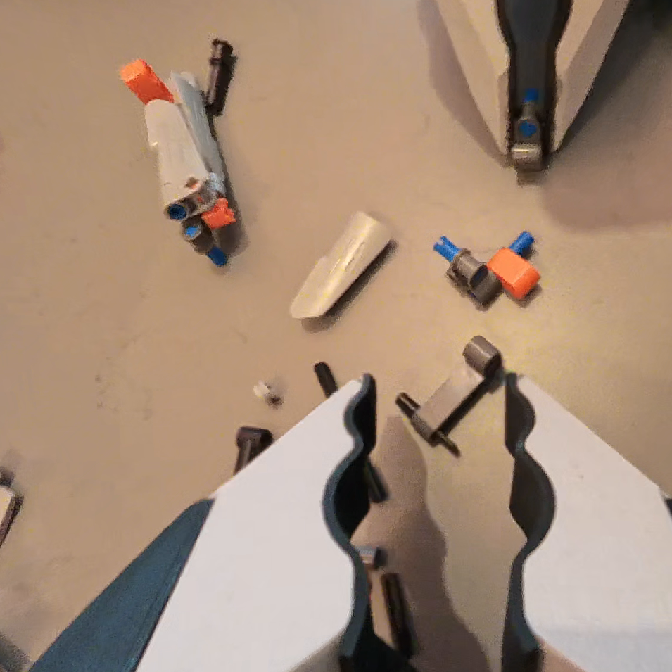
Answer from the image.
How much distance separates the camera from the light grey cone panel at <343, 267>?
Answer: 0.183 m
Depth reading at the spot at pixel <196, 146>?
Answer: 0.207 m
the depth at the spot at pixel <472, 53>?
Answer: 0.164 m
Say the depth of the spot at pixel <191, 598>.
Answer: 0.075 m
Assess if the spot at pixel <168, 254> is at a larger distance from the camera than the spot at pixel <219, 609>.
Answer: yep
